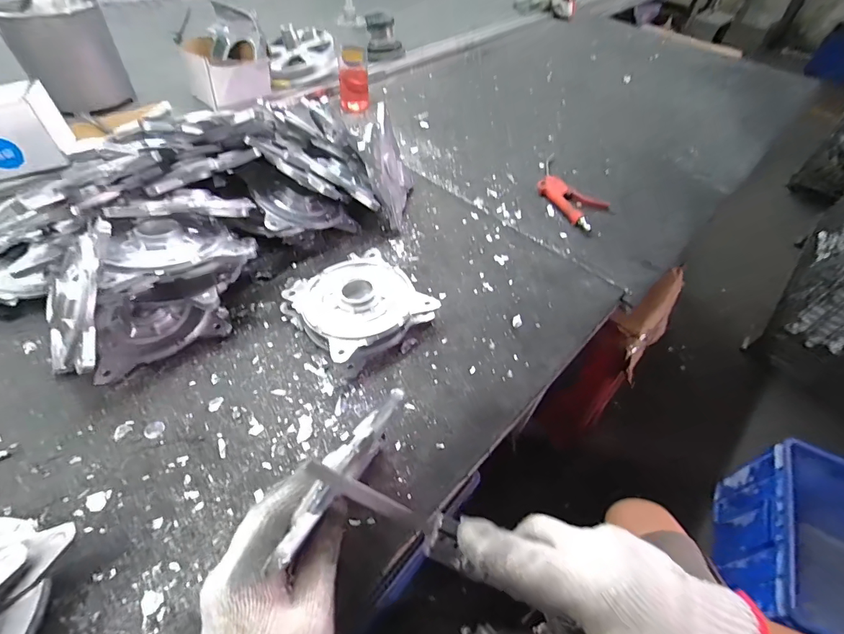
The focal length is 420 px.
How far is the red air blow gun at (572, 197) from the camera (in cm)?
74.9
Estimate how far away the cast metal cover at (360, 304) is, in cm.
54.4
